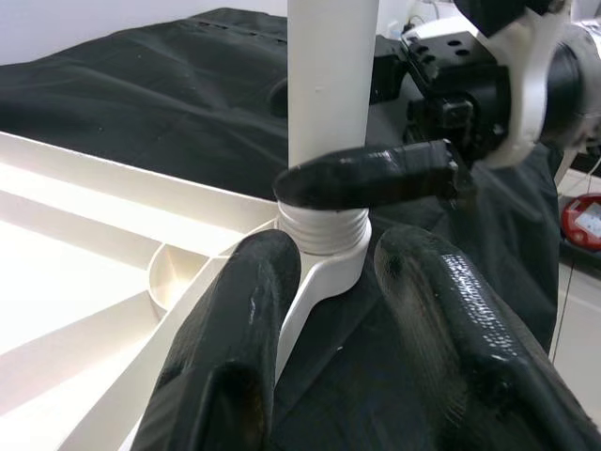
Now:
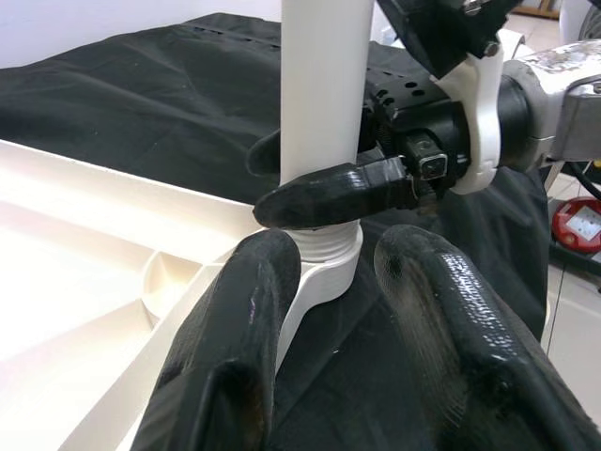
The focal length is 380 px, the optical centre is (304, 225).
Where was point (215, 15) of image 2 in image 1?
[220, 10]
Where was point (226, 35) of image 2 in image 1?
[231, 29]
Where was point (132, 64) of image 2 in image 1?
[137, 58]
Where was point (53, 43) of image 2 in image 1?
[58, 37]
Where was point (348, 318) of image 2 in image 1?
[353, 314]
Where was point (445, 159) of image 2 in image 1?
moved
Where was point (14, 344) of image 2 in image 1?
[15, 338]
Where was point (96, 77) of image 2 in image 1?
[100, 71]
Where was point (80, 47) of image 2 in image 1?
[84, 41]
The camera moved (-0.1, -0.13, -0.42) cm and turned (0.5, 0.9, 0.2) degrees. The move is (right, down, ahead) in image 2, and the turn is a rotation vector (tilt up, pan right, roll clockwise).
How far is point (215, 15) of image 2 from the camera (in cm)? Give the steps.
Match in image 1: (220, 10)
Lens distortion: small
Without the rotation = (220, 10) rotated by (-0.5, -0.9, -0.2) degrees = (213, 14)
Disparity in x = 213 − 215 = -2 px, too small to triangulate
Estimated depth ≈ 65.5 cm
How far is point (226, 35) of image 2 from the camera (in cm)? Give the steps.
Match in image 1: (231, 29)
Lens distortion: small
Without the rotation = (231, 29) rotated by (-0.5, -0.9, -0.2) degrees = (224, 33)
Disparity in x = 224 − 226 = -2 px, too small to triangulate
Estimated depth ≈ 57.4 cm
